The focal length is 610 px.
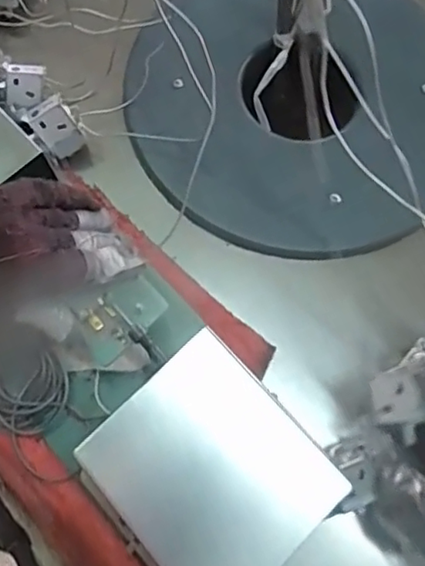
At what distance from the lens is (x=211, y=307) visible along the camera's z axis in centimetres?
48.8

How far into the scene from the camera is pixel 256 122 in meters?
0.53

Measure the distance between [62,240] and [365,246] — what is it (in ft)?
0.82

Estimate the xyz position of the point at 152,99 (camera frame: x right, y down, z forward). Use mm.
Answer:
(-56, -169, 539)

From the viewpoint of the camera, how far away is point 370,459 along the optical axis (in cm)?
43.5

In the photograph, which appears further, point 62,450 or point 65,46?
point 65,46

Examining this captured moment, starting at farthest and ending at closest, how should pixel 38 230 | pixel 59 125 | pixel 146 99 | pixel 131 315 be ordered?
pixel 146 99 > pixel 59 125 > pixel 131 315 > pixel 38 230

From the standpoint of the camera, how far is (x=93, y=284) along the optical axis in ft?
1.30

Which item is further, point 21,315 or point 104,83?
point 104,83

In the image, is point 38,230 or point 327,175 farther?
point 327,175

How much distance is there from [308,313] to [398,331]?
0.240 feet

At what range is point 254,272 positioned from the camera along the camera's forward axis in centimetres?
53.8

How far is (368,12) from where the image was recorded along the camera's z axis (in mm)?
560

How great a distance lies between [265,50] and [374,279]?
234 mm

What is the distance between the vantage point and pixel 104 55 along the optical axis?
52.6 centimetres

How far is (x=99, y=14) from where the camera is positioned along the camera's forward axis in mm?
527

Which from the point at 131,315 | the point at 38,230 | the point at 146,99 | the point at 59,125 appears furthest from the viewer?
the point at 146,99

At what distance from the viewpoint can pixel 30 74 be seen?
0.49 m

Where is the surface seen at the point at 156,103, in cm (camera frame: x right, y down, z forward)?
(-5.1, -16.4, 53.8)

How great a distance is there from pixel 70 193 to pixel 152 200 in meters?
0.15

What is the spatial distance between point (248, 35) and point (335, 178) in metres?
0.17

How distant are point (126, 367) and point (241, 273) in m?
0.14

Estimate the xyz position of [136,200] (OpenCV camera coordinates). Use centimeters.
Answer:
(-7.2, -7.7, 56.1)
